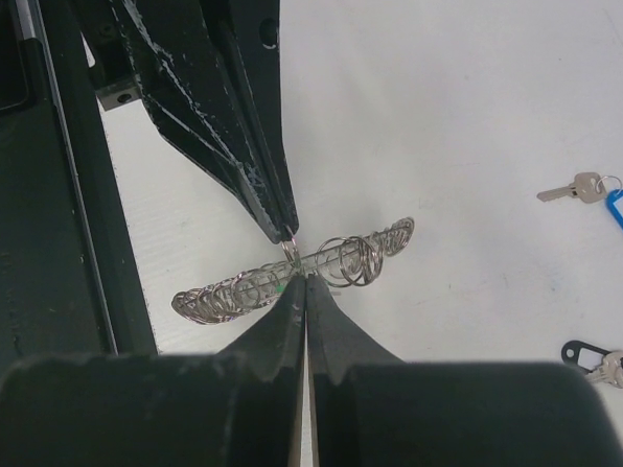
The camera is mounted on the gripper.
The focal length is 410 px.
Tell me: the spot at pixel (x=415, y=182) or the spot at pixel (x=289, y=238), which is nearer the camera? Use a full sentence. Comparing the spot at pixel (x=415, y=182) with the spot at pixel (x=289, y=238), the nearer to the camera is the spot at pixel (x=289, y=238).
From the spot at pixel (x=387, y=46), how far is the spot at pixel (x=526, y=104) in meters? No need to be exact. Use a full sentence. The spot at pixel (x=526, y=104) lies at a distance from the spot at pixel (x=387, y=46) of about 0.13 metres.
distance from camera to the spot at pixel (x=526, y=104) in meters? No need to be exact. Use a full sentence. From the lens, the spot at pixel (x=526, y=104) is about 0.34 metres away.
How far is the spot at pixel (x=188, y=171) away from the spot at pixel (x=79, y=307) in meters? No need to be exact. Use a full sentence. The distance separating the spot at pixel (x=188, y=171) and the spot at pixel (x=79, y=307) is roughly 0.13 metres.
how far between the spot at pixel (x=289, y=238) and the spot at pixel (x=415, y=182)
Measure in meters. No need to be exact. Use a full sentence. The distance from the spot at pixel (x=289, y=238) to the spot at pixel (x=415, y=182) is 0.18 metres.
